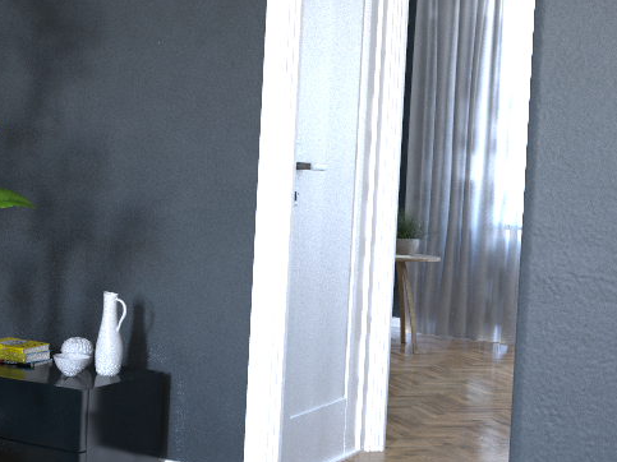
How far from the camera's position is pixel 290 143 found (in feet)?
11.9

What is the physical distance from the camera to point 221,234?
12.3 ft

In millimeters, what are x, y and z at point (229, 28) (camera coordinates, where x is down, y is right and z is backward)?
(-669, -262, -3722)

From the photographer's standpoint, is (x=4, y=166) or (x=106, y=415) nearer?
(x=106, y=415)

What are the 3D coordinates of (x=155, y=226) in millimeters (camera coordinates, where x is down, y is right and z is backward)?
(-15, -526, -3857)

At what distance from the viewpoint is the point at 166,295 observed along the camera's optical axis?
384cm

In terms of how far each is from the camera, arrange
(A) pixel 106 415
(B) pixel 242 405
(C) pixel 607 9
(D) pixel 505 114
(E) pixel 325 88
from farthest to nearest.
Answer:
1. (D) pixel 505 114
2. (E) pixel 325 88
3. (B) pixel 242 405
4. (A) pixel 106 415
5. (C) pixel 607 9

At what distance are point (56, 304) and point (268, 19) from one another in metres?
1.29

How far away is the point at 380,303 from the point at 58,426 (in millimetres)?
1546

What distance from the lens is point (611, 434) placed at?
6.92 ft

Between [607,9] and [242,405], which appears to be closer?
[607,9]

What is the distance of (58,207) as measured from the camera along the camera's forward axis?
4.03 m

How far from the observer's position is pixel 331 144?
410cm

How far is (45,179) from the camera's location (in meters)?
4.05

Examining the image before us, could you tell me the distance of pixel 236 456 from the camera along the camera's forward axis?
3732mm

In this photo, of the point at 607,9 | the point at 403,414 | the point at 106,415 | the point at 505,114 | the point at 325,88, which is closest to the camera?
the point at 607,9

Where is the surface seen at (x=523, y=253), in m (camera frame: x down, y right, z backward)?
(0.04, 0.40, -2.17)

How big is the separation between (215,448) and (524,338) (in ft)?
5.99

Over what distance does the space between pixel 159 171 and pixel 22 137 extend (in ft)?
2.01

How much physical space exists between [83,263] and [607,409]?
231 centimetres

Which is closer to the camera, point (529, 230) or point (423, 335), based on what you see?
point (529, 230)

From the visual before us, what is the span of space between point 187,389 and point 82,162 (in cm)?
89

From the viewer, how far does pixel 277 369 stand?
3654mm
